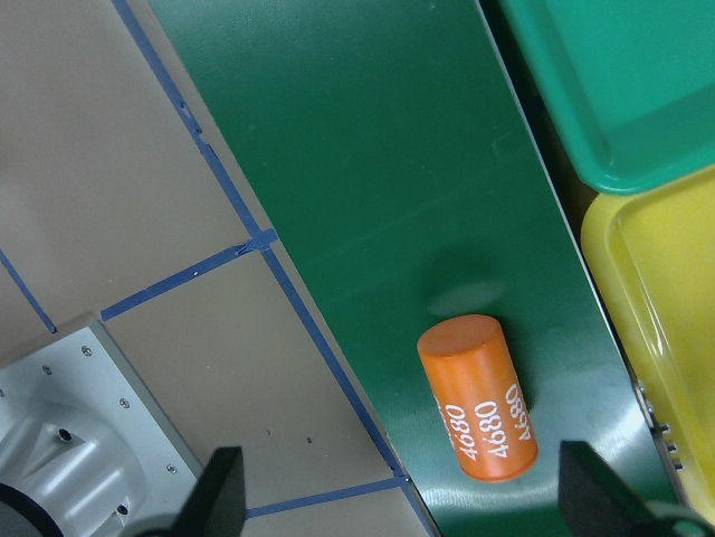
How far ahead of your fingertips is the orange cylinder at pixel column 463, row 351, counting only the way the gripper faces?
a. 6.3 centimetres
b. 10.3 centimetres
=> b
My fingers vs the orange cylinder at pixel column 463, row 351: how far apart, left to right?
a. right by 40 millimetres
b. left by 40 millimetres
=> a
